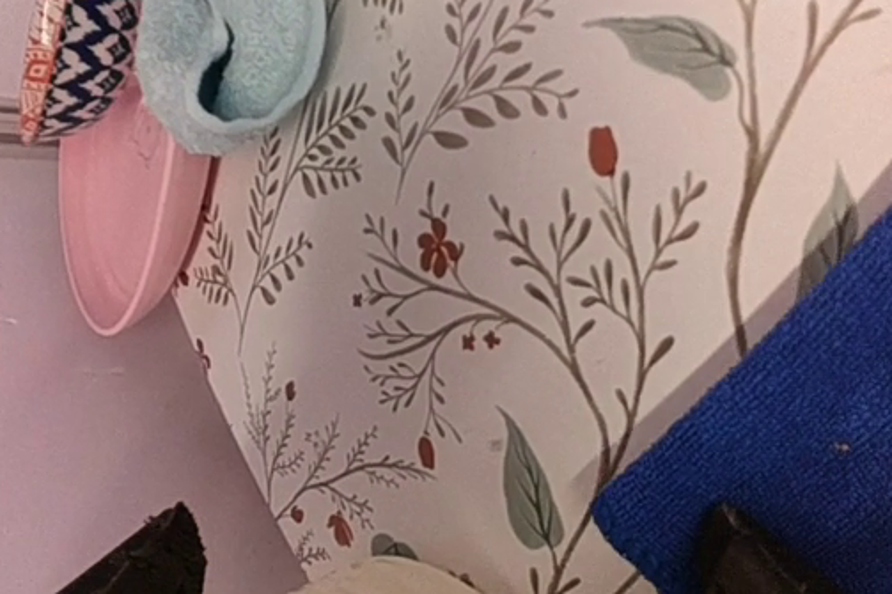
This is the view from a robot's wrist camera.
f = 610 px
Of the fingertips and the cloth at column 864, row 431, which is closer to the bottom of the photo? the fingertips
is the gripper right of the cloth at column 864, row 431 no
